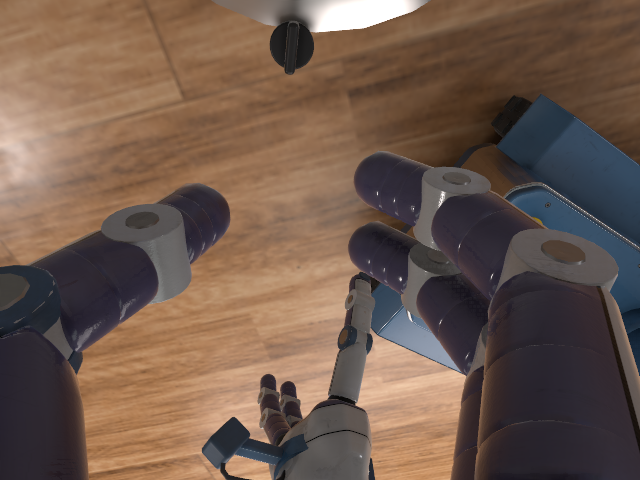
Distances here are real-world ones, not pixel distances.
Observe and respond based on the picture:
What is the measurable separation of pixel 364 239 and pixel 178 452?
153.4 centimetres

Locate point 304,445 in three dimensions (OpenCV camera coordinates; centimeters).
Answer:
(-1.0, 13.4, 27.9)

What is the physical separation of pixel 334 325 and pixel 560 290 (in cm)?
108.0

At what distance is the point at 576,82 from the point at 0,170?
1.15 metres

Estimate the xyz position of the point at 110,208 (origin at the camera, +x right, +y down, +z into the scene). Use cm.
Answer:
(-45.1, -6.8, 91.8)

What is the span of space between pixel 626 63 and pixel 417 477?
1.42m

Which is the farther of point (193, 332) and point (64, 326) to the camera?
point (193, 332)

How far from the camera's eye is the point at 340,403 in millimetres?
291

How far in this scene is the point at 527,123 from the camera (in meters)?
0.68

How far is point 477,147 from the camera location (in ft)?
2.67

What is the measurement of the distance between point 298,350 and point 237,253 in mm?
351

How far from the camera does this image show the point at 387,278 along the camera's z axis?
12.2cm

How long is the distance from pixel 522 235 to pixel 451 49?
796 mm

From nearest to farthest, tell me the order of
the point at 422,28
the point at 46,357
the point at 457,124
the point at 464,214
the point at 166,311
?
the point at 46,357 < the point at 464,214 < the point at 422,28 < the point at 457,124 < the point at 166,311

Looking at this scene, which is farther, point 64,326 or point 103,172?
point 103,172

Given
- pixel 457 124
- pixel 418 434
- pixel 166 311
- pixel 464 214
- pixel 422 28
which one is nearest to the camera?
pixel 464 214

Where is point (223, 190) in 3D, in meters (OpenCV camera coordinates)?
(-0.205, -0.105, 0.904)

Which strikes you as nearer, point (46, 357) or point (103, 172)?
point (46, 357)

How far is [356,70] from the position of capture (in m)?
0.78

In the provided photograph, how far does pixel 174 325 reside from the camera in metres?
1.10

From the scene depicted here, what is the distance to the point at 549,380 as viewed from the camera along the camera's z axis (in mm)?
52

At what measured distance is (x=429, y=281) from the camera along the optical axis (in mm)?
110

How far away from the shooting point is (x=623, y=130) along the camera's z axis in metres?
0.86
